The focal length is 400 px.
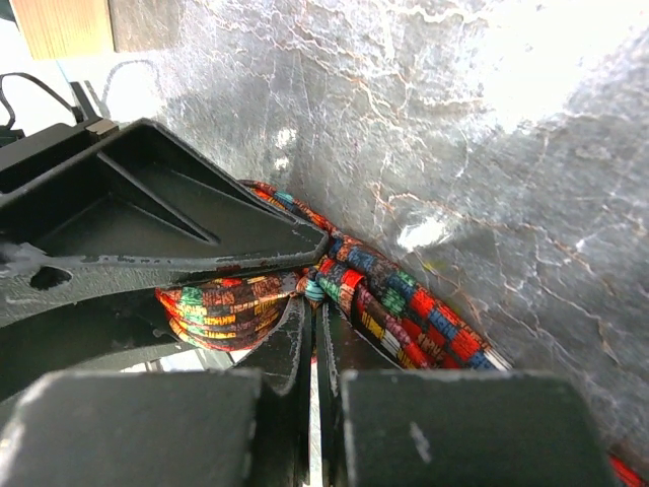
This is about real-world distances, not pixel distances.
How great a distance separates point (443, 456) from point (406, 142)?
7.9 centimetres

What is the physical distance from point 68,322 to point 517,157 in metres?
0.16

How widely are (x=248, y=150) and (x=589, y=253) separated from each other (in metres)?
0.13

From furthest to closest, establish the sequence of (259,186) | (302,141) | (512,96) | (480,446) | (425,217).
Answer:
1. (259,186)
2. (302,141)
3. (425,217)
4. (512,96)
5. (480,446)

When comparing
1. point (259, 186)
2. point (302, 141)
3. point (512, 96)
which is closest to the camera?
point (512, 96)

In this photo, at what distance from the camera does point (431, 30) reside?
0.08 m

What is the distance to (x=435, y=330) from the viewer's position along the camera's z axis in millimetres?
103

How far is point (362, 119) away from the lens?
107 millimetres

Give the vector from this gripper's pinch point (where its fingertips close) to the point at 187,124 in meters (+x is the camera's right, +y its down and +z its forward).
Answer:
(-0.073, -0.087, 0.070)

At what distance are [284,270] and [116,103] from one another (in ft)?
1.03

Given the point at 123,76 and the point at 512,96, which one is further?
the point at 123,76

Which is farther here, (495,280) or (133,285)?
(133,285)

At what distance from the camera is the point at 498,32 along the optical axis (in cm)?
7.1

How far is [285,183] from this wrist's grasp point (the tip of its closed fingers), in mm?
46

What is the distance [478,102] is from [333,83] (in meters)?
0.05

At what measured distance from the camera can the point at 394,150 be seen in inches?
3.98

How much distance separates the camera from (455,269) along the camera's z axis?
0.10 m

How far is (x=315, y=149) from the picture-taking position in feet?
0.42

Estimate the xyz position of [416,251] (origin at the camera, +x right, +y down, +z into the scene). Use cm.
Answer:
(2.5, 0.2, 10.7)

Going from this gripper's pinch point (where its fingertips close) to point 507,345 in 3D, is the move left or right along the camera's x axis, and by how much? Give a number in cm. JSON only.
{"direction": "right", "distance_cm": 4.6}

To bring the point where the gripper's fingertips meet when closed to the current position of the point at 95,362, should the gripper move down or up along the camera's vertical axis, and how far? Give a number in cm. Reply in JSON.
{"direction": "down", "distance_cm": 2.2}

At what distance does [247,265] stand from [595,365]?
92 mm

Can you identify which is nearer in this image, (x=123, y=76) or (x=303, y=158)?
(x=303, y=158)

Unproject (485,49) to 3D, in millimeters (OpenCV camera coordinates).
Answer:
(30, -37, 74)

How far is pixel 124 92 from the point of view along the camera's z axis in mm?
315

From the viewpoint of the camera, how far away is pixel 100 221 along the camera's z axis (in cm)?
12.6

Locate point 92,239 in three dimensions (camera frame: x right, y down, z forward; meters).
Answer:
(-0.070, -0.001, 0.120)
